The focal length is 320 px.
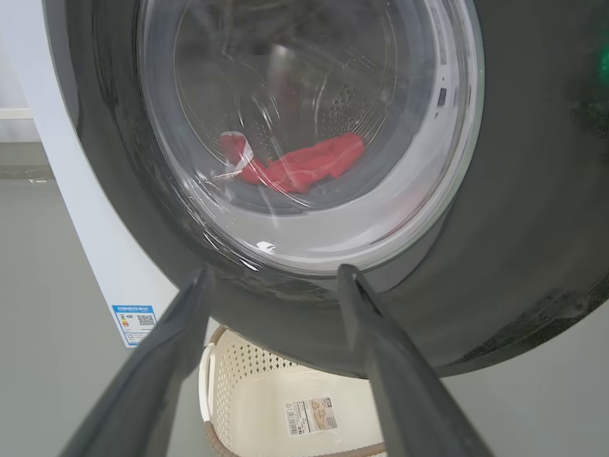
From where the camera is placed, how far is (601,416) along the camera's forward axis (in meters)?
0.53

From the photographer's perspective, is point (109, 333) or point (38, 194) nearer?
point (109, 333)

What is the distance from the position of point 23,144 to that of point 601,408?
1.57m

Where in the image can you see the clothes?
(305, 166)

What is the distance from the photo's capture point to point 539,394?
1.816 feet

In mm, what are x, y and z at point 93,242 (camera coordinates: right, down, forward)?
(-283, 19, 409)

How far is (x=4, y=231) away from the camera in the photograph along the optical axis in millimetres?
788

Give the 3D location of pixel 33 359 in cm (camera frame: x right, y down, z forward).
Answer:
(-47.2, 22.9, 51.9)

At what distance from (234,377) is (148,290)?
7.69 inches

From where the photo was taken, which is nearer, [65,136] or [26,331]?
[65,136]

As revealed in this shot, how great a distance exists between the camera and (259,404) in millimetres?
508

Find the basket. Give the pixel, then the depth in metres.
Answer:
(259,409), 0.502 metres

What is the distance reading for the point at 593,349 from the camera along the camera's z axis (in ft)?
2.11

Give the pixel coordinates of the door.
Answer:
(551, 188)

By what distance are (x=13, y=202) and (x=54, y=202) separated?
0.12 m

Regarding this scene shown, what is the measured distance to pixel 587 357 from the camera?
0.63 m

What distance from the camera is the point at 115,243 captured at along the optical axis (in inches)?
16.26

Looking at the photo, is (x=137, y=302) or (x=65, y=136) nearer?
(x=65, y=136)

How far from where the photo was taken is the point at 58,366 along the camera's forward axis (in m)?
0.52

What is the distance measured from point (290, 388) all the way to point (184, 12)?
0.54 m
